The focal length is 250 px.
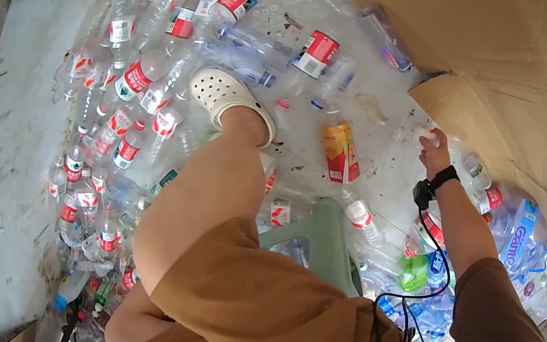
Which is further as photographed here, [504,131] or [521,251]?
[521,251]

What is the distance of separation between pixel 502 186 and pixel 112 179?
4.065ft

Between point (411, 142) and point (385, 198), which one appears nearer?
point (411, 142)

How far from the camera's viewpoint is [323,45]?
1.452 ft

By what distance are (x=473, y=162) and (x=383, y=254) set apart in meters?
0.411

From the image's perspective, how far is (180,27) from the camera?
1.487 feet

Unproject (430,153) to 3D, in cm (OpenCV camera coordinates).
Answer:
(32.7, -3.9, 44.8)

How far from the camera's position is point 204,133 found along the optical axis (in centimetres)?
59.6

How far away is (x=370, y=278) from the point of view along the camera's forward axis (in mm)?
768

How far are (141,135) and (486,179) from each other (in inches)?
39.33

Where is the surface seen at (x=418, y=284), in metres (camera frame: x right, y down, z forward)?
(0.514, 0.420, 0.733)

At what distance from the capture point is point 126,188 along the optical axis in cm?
66.6

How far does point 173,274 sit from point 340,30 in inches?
20.15

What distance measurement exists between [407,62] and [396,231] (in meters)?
0.511

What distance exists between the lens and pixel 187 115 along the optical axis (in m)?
0.593

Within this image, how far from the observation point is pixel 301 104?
552mm

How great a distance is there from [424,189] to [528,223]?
456 millimetres

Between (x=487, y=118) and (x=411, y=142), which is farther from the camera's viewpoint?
(x=411, y=142)

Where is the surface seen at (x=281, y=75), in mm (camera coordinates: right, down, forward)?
(12, -203, 509)

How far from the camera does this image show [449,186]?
0.377 m

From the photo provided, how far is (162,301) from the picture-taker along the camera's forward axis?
0.189m
